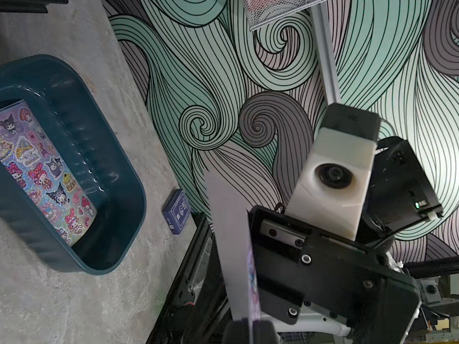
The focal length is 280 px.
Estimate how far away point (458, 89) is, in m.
0.619
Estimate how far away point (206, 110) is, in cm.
70.3
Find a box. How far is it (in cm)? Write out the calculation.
Pixel: (177, 205)
Endpoints: (169, 196), (184, 225)
Size in the image = √((184 − 169)² + (225 − 196)²) = 33 px
True size ≈ 7.2 cm
Depth = focal length × true size ÷ size in the image = 280 × 7.2 ÷ 33 = 61.1 cm
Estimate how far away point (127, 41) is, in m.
0.651
